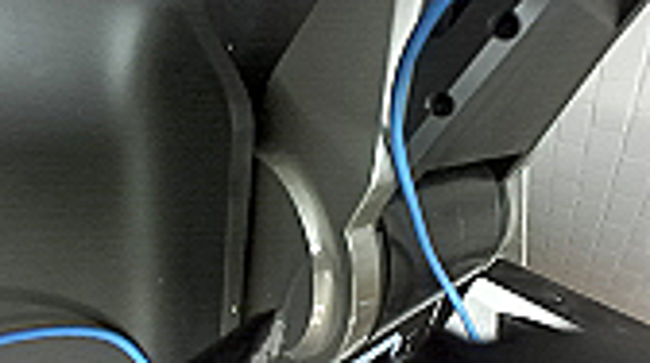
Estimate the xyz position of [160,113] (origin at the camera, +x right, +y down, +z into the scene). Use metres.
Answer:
(-0.071, -0.034, 0.153)

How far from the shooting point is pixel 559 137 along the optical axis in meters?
1.00

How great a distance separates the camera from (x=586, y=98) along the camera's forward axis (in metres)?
0.88

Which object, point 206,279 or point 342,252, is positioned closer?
point 342,252

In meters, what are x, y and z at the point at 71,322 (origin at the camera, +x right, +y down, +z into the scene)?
(-0.110, 0.058, 0.152)

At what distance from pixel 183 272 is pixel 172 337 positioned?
3.9 cm

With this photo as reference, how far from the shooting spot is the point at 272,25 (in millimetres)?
224

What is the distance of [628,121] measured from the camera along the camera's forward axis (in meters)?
0.85

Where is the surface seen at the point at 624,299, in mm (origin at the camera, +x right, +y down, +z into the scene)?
(1183, 420, 1339)

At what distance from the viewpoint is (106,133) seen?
14.7 centimetres

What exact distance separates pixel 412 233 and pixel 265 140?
0.08m

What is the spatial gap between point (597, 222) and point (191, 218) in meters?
1.38

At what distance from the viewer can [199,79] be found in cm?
14.5

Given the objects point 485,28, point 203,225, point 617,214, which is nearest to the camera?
point 485,28

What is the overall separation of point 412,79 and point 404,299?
0.10 metres

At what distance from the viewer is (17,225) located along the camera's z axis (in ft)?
0.44

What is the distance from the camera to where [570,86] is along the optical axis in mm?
171

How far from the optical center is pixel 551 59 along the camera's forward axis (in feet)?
0.44

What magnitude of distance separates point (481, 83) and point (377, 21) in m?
0.04

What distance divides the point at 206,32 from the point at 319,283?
11.9cm

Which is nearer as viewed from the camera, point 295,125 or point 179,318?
point 295,125

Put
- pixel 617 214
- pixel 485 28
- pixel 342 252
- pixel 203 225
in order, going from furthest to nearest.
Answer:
1. pixel 617 214
2. pixel 203 225
3. pixel 342 252
4. pixel 485 28

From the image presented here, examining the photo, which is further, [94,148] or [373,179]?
[94,148]
